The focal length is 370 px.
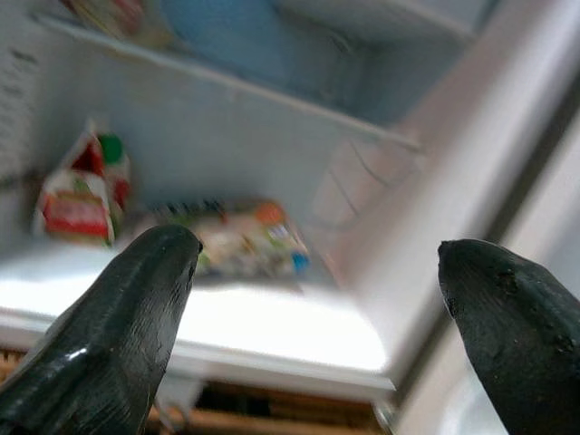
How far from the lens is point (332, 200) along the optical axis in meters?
0.485

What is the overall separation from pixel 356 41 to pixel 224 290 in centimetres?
35.7

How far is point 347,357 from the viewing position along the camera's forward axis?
0.337 metres

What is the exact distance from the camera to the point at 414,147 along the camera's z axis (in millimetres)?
391

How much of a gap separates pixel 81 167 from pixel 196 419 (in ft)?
0.804

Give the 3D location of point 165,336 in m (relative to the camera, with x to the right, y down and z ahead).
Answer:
(-0.026, 0.026, 0.078)

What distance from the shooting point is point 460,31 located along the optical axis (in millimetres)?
320

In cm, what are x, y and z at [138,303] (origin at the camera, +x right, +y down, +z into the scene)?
(-2.7, 1.6, 6.5)

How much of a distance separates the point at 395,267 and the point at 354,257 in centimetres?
8.9

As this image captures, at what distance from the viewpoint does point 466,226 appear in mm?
301

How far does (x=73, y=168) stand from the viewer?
1.113ft

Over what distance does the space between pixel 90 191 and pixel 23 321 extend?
12.7 centimetres

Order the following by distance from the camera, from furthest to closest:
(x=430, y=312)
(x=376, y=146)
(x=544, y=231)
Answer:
(x=376, y=146) > (x=430, y=312) > (x=544, y=231)

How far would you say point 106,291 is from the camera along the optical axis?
66 mm

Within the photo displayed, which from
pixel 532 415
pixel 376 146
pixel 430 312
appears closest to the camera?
pixel 532 415

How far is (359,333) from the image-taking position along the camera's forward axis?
0.367 metres

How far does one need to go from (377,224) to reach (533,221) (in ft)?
0.632

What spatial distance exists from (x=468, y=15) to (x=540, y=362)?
338 millimetres

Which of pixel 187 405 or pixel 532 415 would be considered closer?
pixel 532 415

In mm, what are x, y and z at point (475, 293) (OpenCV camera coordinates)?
(43, 18, 83)

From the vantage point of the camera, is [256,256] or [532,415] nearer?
[532,415]

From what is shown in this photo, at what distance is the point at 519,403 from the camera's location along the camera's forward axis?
0.231ft

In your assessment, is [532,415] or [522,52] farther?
[522,52]
